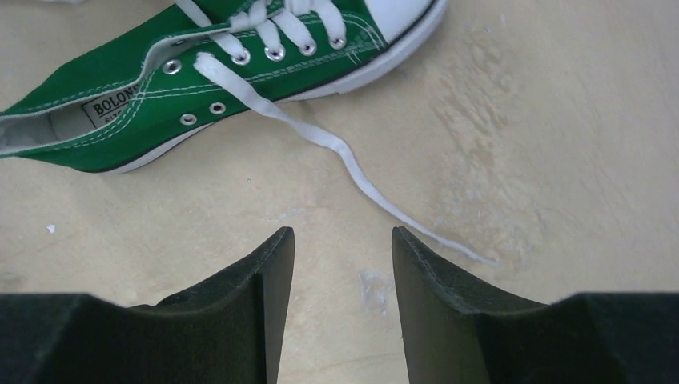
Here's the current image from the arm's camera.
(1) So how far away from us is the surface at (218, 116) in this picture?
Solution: 0.201 m
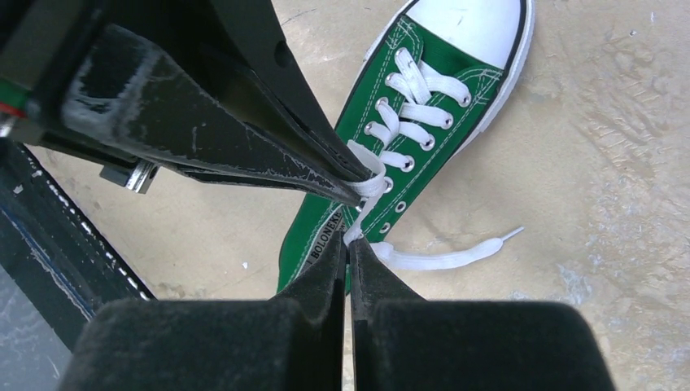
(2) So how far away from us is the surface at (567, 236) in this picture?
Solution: 0.246 m
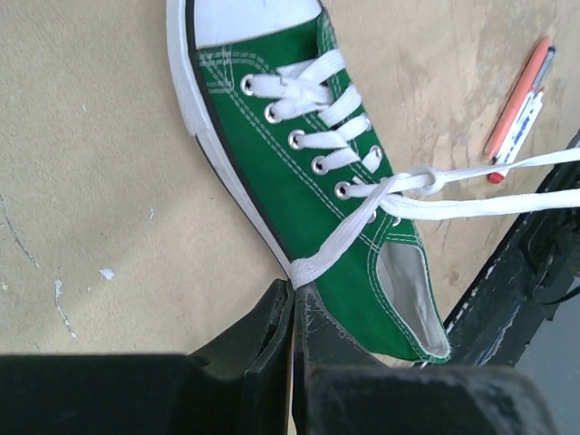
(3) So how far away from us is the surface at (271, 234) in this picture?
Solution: 0.217 m
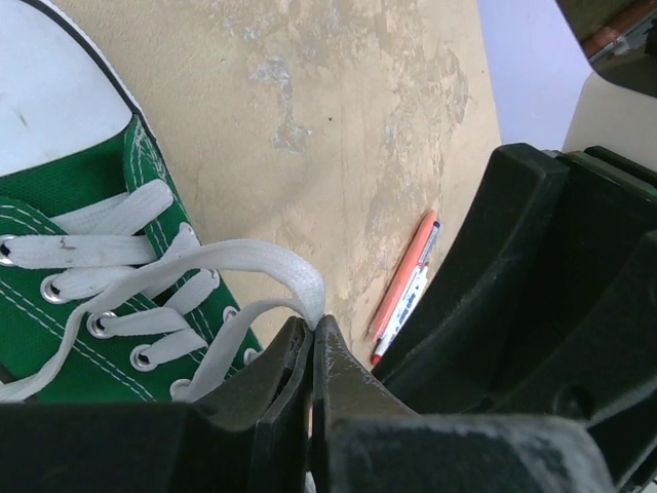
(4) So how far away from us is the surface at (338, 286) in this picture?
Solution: 0.310 m
